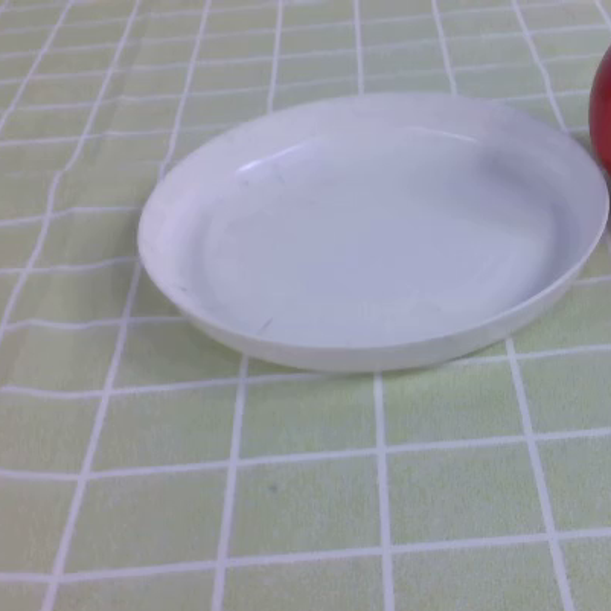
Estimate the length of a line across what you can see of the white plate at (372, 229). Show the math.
True span ≈ 18.4 cm
Edges: (139, 233), (602, 233)
Span in the image = 602 - 139 = 463 px
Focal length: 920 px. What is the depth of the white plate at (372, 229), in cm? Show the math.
Depth = focal length × true span / span in the image = 920 × 18.4 / 463 = 36.6 cm
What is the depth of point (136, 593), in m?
0.270
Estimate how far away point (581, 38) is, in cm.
52.0
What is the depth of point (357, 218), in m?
0.398
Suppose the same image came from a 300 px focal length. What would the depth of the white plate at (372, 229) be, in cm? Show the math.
Depth = focal length × true span / span in the image = 300 × 18.4 / 463 = 11.9 cm
